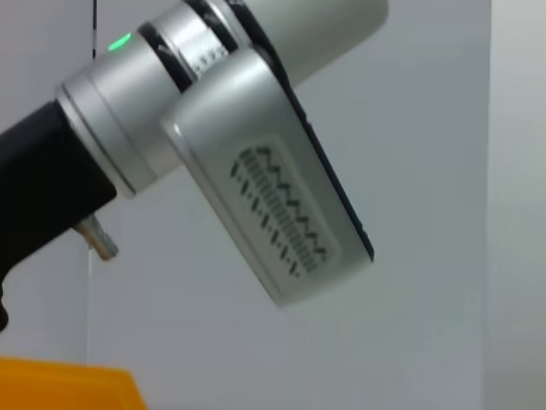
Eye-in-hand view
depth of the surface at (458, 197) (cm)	78.6
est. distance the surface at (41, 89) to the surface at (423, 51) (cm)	35.1
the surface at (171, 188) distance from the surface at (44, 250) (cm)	13.9
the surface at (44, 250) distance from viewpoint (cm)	79.3
